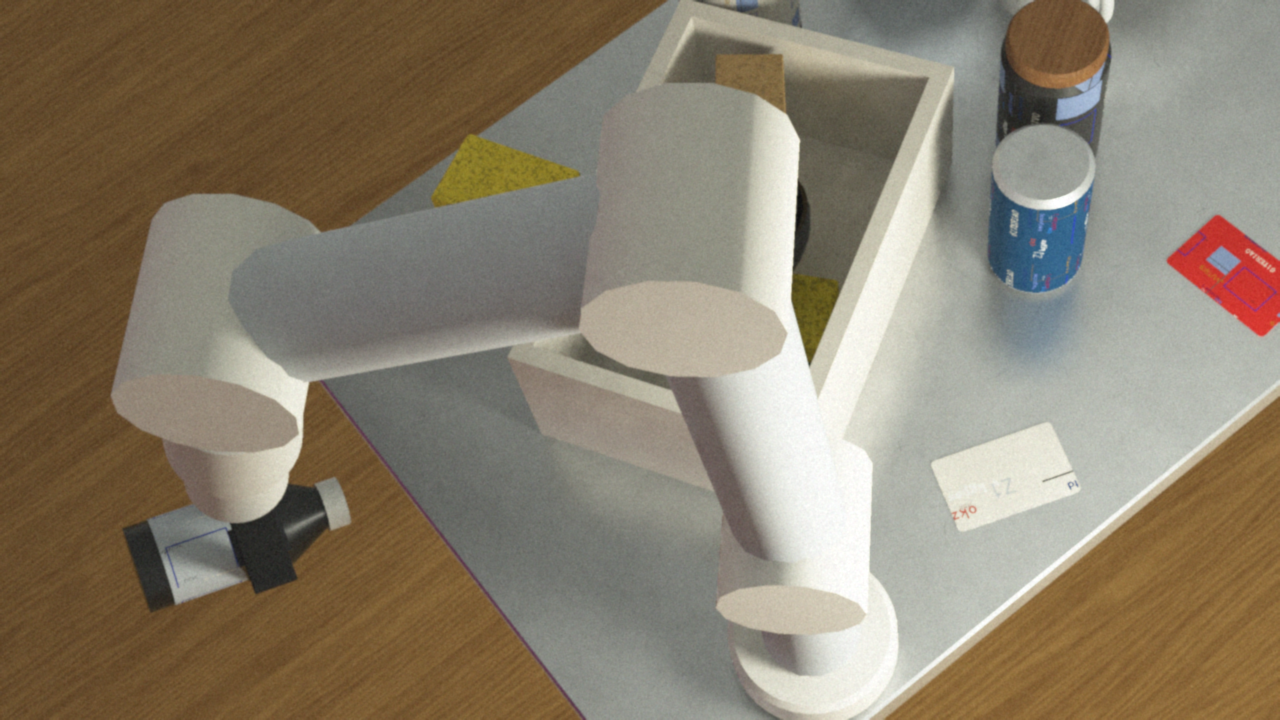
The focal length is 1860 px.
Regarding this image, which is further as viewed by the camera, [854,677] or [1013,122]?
[1013,122]

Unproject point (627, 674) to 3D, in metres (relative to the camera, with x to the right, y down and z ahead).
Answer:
(-0.008, 0.207, 1.220)

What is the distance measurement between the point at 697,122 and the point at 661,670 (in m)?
0.579

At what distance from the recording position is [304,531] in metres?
1.105

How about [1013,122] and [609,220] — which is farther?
[1013,122]

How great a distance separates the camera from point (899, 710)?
195.0 centimetres

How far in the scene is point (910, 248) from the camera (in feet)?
4.277

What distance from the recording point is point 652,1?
7.910ft

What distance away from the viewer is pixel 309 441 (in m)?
2.190

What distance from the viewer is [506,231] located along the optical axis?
0.746 m

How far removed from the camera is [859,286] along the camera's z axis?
1189mm

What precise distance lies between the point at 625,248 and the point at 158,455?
1617 mm

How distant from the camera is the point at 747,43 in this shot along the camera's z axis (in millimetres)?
1305

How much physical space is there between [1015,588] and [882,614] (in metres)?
0.097

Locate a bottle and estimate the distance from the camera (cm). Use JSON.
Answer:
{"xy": [205, 552], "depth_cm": 108.1}

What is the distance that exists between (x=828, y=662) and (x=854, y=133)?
0.410 metres

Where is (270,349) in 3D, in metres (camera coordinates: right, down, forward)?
(-0.158, -0.004, 0.795)

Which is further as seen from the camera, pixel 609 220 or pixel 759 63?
pixel 759 63

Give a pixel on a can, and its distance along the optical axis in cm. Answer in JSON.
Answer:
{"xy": [1039, 207], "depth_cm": 119.8}
